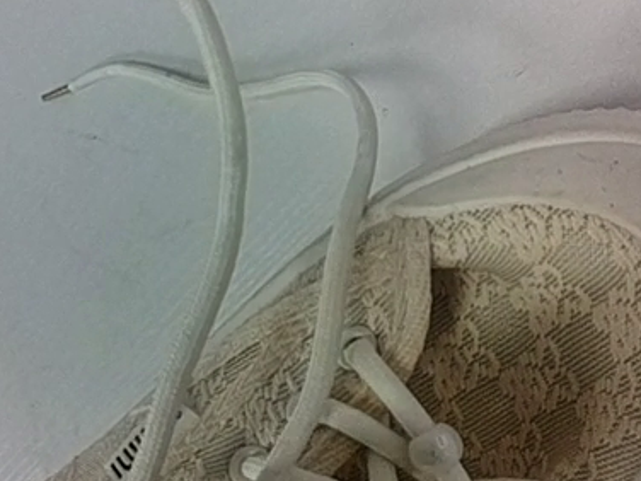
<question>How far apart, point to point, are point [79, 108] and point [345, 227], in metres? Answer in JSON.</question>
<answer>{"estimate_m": 0.151}</answer>
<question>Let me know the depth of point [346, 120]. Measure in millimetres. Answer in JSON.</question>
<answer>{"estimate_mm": 175}</answer>
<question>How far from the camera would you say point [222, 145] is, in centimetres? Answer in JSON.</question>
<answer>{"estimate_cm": 19.1}</answer>
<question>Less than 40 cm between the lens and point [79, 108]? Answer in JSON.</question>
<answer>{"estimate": true}</answer>
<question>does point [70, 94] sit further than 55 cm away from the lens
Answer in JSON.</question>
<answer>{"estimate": false}</answer>
